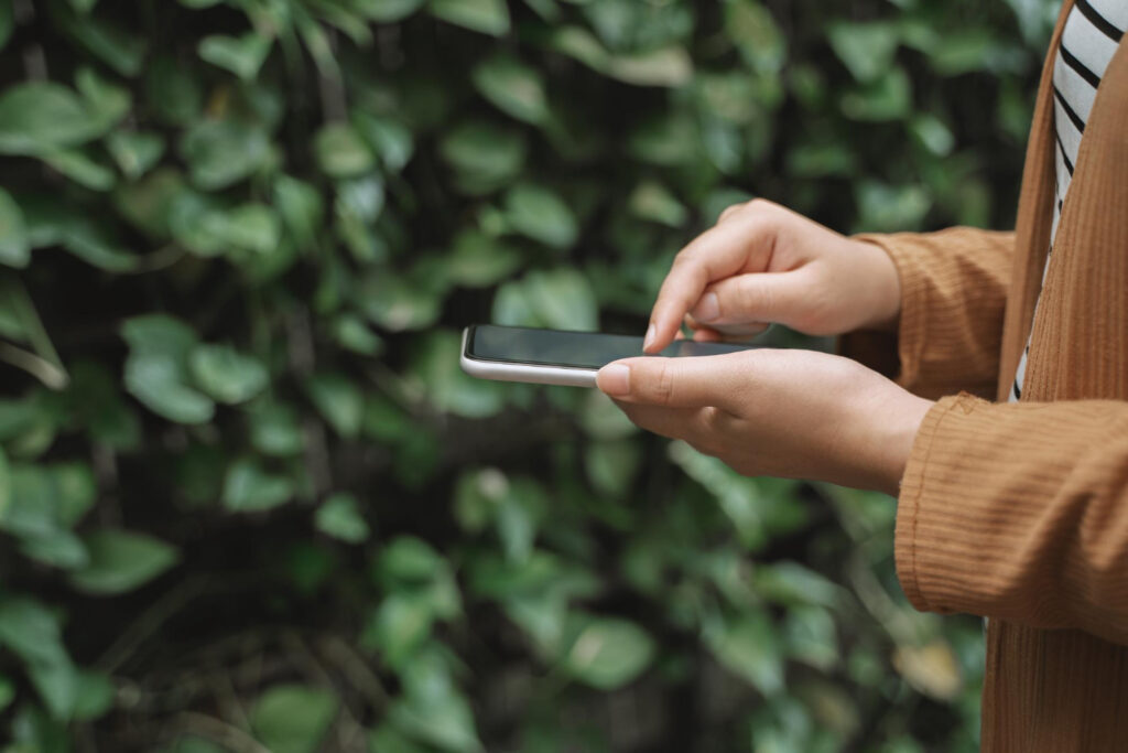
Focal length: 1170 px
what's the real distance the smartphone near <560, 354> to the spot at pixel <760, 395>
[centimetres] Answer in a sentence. The distance from the smartphone near <560, 354> to the spot at pixel <760, 395> is 9.2 cm.
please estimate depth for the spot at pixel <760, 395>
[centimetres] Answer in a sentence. The camera sees the spot at pixel <760, 395> at a depth of 44.3 cm.
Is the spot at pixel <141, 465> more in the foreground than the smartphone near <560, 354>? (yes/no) No
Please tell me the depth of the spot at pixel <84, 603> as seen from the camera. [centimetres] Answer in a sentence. In this image, the depth of the spot at pixel <84, 603> is roughly 69.9 cm.
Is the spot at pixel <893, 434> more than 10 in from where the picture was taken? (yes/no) Yes
